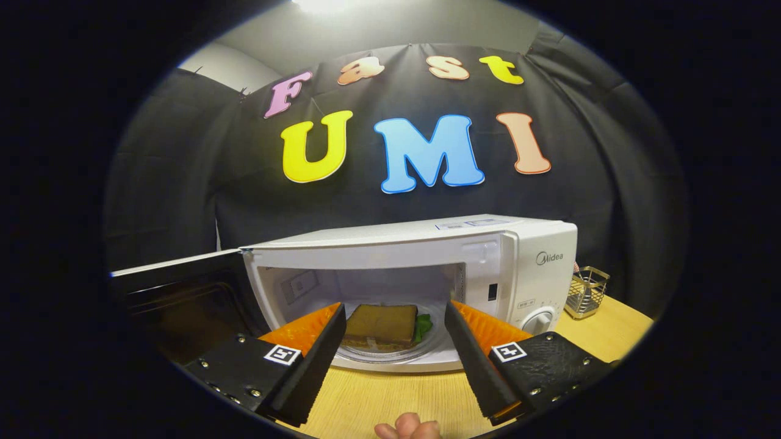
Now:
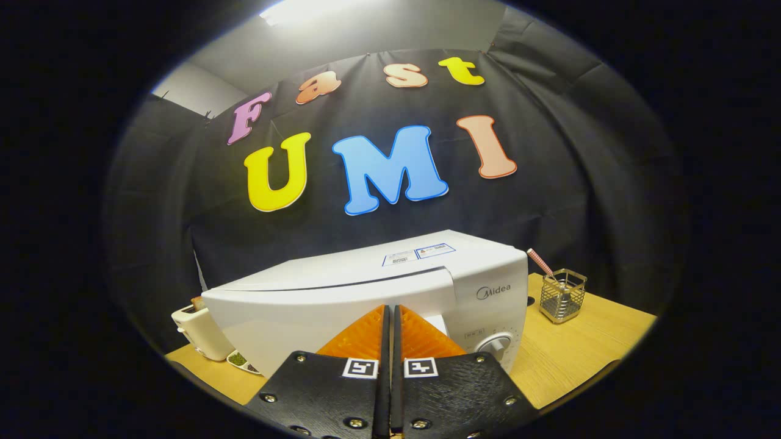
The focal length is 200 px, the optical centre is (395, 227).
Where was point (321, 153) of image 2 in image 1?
[361, 132]
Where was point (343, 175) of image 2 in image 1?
[382, 154]
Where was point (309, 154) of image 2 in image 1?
[350, 131]
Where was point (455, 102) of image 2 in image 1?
[495, 98]
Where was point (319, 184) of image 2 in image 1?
[356, 161]
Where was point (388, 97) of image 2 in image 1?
[431, 86]
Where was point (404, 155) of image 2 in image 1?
[445, 141]
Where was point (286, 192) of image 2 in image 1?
[323, 165]
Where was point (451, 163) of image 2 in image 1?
[488, 155]
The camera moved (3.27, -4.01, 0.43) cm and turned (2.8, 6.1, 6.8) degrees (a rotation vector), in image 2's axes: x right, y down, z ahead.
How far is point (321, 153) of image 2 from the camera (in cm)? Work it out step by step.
Same point in image 1: (361, 132)
Lens distortion: too large to triangulate
Depth: about 62.6 cm
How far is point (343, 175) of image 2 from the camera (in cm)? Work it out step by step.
Same point in image 1: (382, 154)
Lens distortion: too large to triangulate
Depth: about 62.4 cm
